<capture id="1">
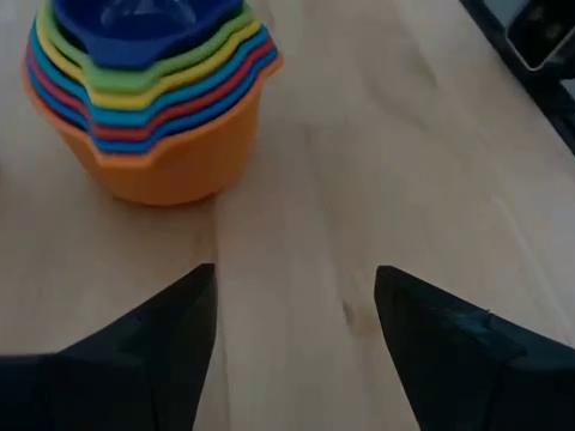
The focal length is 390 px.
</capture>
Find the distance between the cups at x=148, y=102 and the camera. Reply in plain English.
The cups at x=148, y=102 appear at a camera distance of 117mm.
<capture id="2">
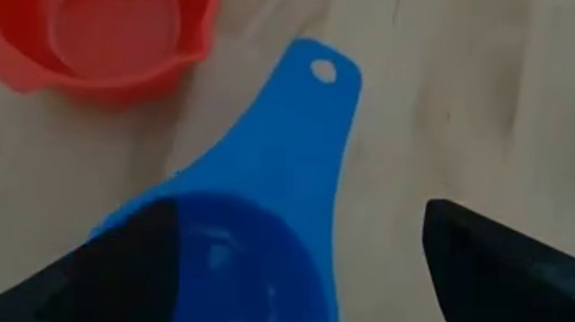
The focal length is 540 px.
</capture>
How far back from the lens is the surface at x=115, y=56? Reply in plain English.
The photo places the surface at x=115, y=56 at a depth of 200mm.
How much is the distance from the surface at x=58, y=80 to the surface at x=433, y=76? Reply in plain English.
The surface at x=58, y=80 and the surface at x=433, y=76 are 151mm apart.
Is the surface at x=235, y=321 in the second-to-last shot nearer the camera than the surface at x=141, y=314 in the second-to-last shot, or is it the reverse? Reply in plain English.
Of the two, the surface at x=235, y=321 in the second-to-last shot and the surface at x=141, y=314 in the second-to-last shot, the one nearest the camera is the surface at x=141, y=314 in the second-to-last shot.
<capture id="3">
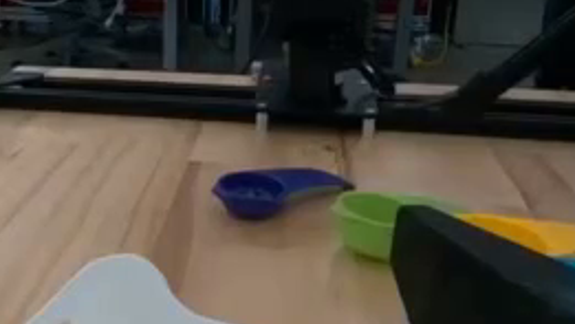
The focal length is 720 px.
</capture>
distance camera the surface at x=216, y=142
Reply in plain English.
The range from the camera to the surface at x=216, y=142 is 715mm.
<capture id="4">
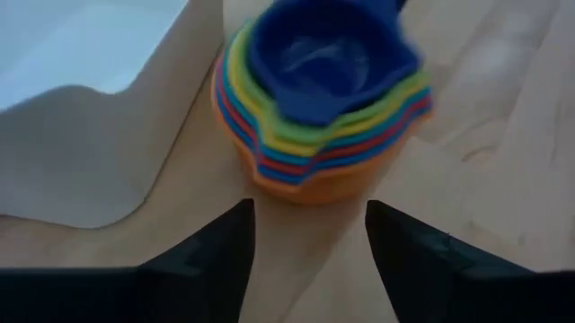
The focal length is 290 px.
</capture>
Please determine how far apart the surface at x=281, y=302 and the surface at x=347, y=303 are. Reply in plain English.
distance from the surface at x=281, y=302 to the surface at x=347, y=303 is roughly 28mm
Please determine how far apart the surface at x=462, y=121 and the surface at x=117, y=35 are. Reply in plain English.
The real-world distance between the surface at x=462, y=121 and the surface at x=117, y=35 is approximately 244mm.
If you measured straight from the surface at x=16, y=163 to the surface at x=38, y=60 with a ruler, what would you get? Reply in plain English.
Measured point to point, the surface at x=16, y=163 and the surface at x=38, y=60 are 114mm apart.
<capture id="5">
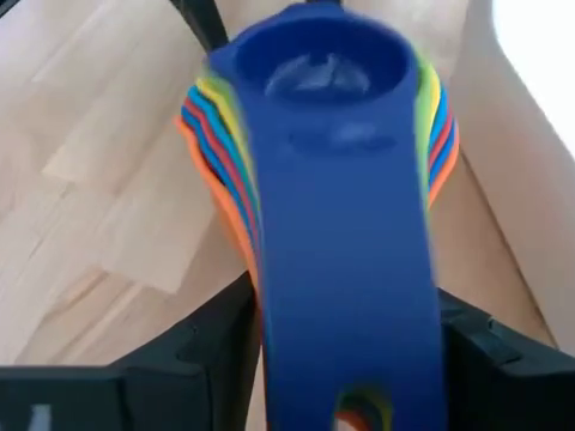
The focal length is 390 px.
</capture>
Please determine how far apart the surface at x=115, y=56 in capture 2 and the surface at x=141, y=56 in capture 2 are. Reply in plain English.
A string stretched from the surface at x=115, y=56 in capture 2 to the surface at x=141, y=56 in capture 2 would measure 10mm.
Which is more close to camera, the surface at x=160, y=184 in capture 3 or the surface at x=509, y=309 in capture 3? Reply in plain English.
Of the two, the surface at x=160, y=184 in capture 3 and the surface at x=509, y=309 in capture 3, the one nearest the camera is the surface at x=509, y=309 in capture 3.
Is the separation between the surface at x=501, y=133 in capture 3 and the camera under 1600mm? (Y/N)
Y
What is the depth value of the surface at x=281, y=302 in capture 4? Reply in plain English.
The camera sees the surface at x=281, y=302 in capture 4 at a depth of 120mm.
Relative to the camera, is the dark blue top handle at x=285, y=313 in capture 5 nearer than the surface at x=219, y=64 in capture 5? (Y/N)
Y
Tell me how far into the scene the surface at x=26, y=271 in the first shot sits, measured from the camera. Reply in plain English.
The depth of the surface at x=26, y=271 in the first shot is 136mm.
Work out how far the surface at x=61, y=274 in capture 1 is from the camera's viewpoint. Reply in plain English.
As far as I can tell, the surface at x=61, y=274 in capture 1 is 138mm from the camera.
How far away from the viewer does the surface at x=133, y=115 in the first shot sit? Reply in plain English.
The surface at x=133, y=115 in the first shot lies at roughly 117mm from the camera.
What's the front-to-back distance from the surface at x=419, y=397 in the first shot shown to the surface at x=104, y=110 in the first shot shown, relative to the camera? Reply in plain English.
The extra depth of the surface at x=104, y=110 in the first shot shown over the surface at x=419, y=397 in the first shot shown is 33mm.
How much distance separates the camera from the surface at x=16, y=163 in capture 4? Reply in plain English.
From where the picture was taken, the surface at x=16, y=163 in capture 4 is about 110mm away.
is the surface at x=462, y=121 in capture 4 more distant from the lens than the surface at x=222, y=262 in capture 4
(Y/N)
Y
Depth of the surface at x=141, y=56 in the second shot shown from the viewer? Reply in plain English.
The surface at x=141, y=56 in the second shot shown lies at roughly 203mm from the camera.
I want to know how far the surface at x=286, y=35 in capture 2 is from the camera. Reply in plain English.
From where the picture was taken, the surface at x=286, y=35 in capture 2 is about 220mm away.
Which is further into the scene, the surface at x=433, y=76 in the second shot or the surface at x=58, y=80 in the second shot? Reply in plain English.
Checking the surface at x=433, y=76 in the second shot against the surface at x=58, y=80 in the second shot, the farther from the camera turns out to be the surface at x=433, y=76 in the second shot.
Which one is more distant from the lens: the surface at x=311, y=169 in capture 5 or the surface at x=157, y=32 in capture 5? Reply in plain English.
Looking at the surface at x=311, y=169 in capture 5 and the surface at x=157, y=32 in capture 5, the one further back is the surface at x=157, y=32 in capture 5.
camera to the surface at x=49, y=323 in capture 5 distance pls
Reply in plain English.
The distance between the camera and the surface at x=49, y=323 in capture 5 comes out to 152mm.
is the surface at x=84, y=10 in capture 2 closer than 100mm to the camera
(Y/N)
N
